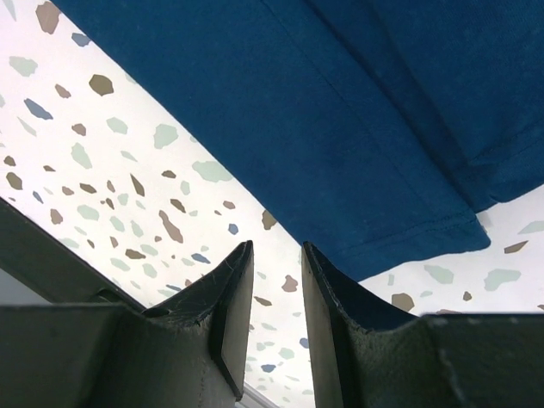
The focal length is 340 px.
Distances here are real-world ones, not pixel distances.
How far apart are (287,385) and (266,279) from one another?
16.6cm

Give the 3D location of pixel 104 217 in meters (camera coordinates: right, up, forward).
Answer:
(-0.133, -0.011, 0.271)

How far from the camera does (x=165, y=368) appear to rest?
0.154ft

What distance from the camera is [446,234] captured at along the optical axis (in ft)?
0.59

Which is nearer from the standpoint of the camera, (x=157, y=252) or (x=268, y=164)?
(x=268, y=164)

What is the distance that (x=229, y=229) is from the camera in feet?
0.78

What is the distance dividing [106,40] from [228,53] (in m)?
0.07

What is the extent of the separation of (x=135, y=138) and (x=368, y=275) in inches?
6.83

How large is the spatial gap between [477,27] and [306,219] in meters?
0.13

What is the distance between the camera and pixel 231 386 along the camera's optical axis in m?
0.08

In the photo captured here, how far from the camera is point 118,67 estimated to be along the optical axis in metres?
0.19

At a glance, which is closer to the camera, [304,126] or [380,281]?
[304,126]

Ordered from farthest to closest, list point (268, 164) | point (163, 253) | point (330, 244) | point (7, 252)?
1. point (7, 252)
2. point (163, 253)
3. point (330, 244)
4. point (268, 164)

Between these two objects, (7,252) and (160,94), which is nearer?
(160,94)

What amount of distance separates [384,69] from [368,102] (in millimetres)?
16

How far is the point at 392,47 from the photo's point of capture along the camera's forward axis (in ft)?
0.46

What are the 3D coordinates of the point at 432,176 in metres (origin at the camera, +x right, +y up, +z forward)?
(0.079, 0.014, 0.164)

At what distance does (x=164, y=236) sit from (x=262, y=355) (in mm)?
161

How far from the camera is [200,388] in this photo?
6.2cm

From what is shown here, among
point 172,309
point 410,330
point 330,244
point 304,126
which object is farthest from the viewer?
point 330,244

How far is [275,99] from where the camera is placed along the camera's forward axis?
0.17m

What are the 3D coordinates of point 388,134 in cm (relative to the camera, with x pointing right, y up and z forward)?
(5.5, 3.3, 16.0)

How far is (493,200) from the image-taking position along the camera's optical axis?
0.16 metres
